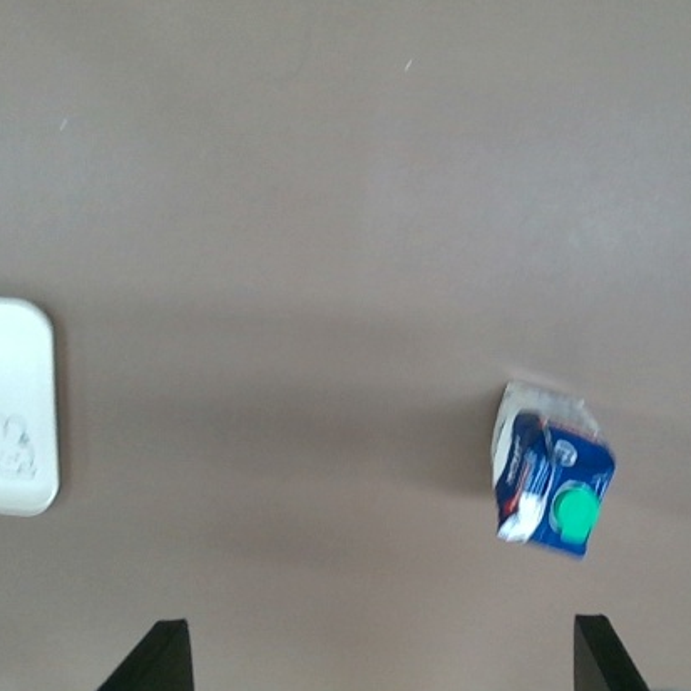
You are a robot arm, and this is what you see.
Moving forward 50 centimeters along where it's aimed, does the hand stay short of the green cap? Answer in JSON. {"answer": false}
